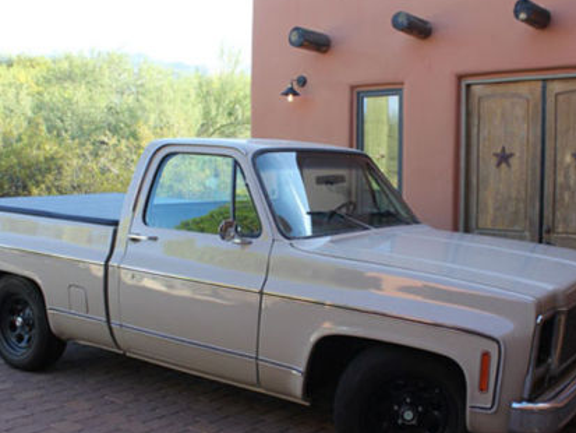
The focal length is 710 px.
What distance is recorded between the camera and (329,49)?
25.9 feet

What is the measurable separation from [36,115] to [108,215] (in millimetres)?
20952

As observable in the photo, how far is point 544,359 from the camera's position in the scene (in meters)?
3.49

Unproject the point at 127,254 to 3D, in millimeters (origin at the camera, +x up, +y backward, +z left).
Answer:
(-257, -4808, 1073)

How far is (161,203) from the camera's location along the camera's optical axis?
480 cm

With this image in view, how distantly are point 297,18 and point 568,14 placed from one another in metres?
3.06

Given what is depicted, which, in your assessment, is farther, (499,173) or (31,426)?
(499,173)

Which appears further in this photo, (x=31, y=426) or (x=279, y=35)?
(x=279, y=35)

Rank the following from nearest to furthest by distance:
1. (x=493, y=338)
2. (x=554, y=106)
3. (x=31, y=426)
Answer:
(x=493, y=338)
(x=31, y=426)
(x=554, y=106)

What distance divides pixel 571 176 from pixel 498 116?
909mm

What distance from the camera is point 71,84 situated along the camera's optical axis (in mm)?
29422

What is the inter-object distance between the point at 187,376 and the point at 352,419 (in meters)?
2.19

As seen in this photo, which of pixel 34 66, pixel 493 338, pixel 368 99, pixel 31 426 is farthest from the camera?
pixel 34 66

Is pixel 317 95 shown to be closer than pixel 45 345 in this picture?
No

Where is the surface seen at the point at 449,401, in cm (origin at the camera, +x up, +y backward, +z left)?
(-94, -358, -82)

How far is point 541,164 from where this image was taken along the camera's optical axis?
6.59 m

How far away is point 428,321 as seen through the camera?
3.49 meters

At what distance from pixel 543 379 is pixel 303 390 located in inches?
50.7

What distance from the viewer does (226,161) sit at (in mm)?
4519

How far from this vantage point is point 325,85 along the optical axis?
26.0 ft

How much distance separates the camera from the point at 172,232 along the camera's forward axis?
15.2 feet

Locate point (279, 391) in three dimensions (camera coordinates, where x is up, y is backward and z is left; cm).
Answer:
(-101, -412, 5)

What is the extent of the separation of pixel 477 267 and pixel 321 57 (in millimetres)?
4685
